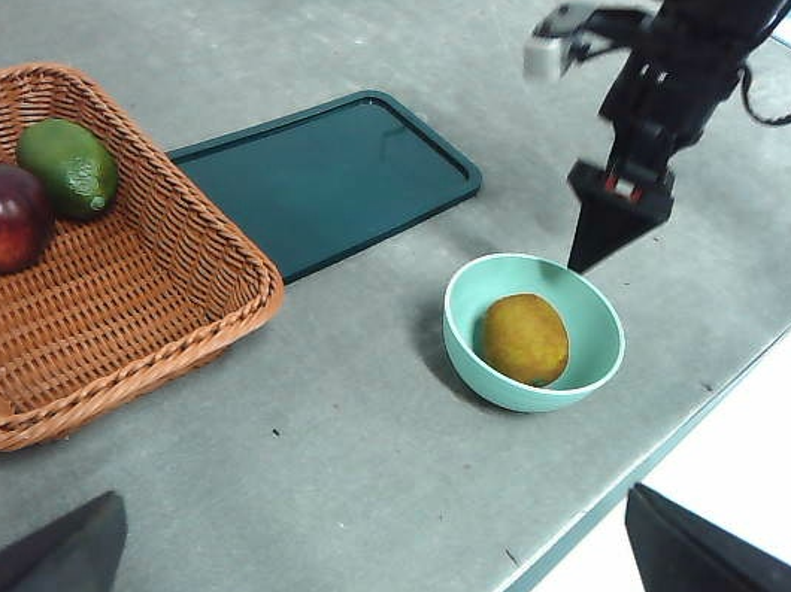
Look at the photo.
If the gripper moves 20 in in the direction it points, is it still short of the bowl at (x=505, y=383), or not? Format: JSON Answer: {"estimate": false}
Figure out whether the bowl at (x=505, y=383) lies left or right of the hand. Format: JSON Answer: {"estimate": "right"}
